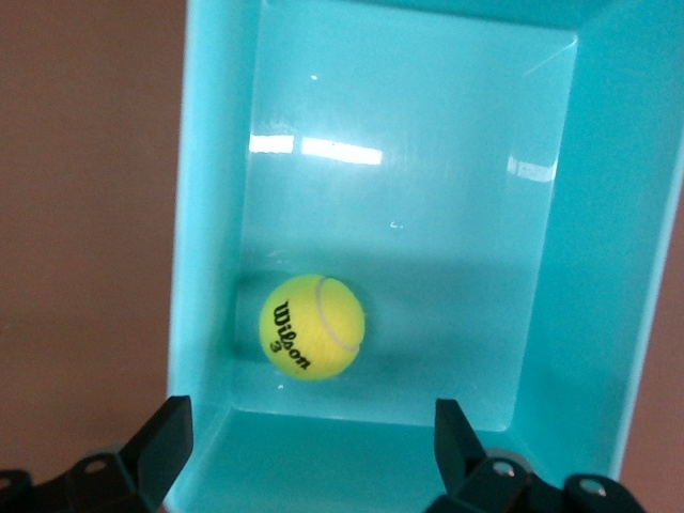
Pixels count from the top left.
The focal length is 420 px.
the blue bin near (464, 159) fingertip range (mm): 202
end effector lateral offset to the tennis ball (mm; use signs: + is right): -7
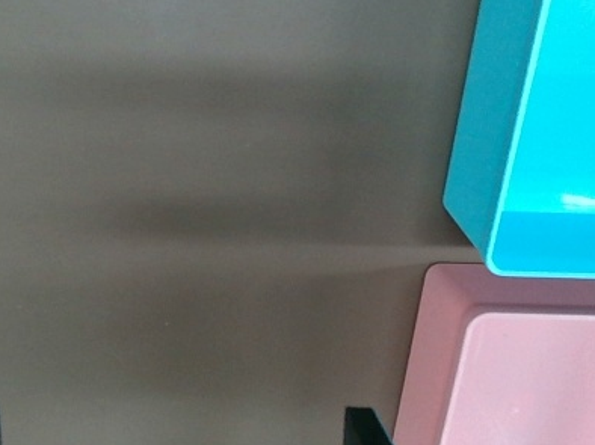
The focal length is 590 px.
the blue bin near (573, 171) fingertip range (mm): 443
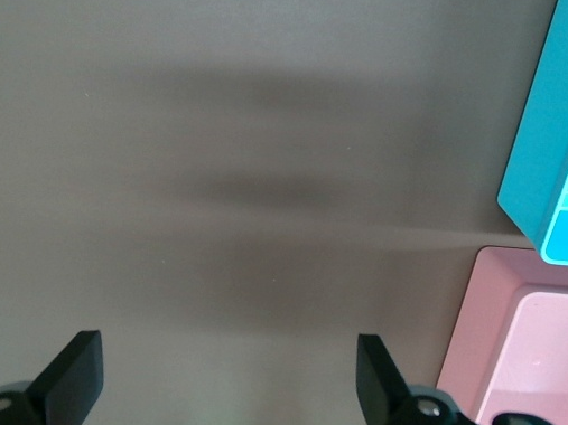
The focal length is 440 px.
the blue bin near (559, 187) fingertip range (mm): 319
